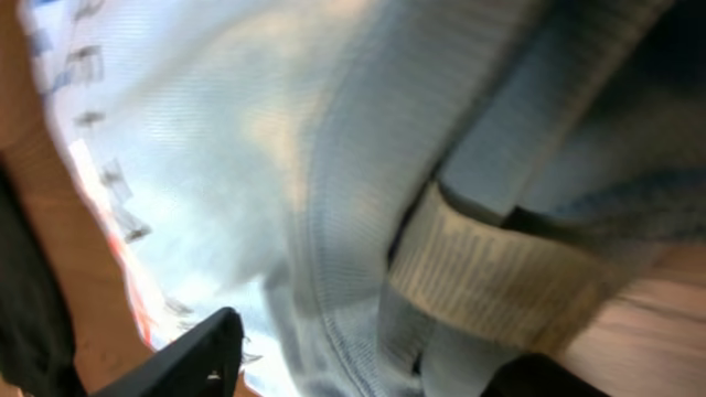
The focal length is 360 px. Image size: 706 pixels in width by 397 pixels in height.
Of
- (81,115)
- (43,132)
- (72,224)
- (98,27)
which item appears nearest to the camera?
(98,27)

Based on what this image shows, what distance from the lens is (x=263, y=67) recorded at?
12.5 centimetres

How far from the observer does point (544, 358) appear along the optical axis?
0.213ft

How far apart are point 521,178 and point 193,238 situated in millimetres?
148

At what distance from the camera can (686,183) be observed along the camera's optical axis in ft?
0.26

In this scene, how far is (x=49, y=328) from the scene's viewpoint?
395mm

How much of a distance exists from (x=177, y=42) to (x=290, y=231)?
3.51 inches

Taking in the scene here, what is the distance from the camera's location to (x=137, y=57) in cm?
15.9

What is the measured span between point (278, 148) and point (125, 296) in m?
0.23

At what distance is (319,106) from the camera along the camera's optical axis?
0.383 ft

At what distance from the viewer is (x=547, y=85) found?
0.08 meters

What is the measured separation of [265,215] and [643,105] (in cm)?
12.5

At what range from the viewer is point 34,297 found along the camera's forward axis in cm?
38.3

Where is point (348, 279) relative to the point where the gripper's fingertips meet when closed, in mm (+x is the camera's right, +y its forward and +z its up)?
(0, 29, 6)

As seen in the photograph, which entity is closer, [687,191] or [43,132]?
[687,191]

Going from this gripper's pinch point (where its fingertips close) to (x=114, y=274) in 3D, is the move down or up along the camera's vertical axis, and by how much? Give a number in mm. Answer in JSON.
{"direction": "down", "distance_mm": 24}

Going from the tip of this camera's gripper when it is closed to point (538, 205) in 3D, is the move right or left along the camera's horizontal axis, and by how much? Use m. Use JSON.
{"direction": "right", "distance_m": 0.048}

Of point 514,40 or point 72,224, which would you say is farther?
point 72,224

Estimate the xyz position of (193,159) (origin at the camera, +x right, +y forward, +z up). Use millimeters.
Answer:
(-70, 160, 17)

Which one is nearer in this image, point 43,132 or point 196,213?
point 196,213

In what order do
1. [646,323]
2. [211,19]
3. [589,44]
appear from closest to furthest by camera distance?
[589,44], [646,323], [211,19]

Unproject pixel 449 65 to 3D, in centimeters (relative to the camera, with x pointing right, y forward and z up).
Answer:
(2.4, 8.8, 3.2)

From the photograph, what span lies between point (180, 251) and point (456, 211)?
0.14 meters

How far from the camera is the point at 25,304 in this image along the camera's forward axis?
1.324 ft

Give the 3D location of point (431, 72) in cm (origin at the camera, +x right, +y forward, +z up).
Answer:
(2.1, 9.1, 3.2)

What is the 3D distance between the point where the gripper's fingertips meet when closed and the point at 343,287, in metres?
0.03

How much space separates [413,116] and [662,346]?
0.306ft
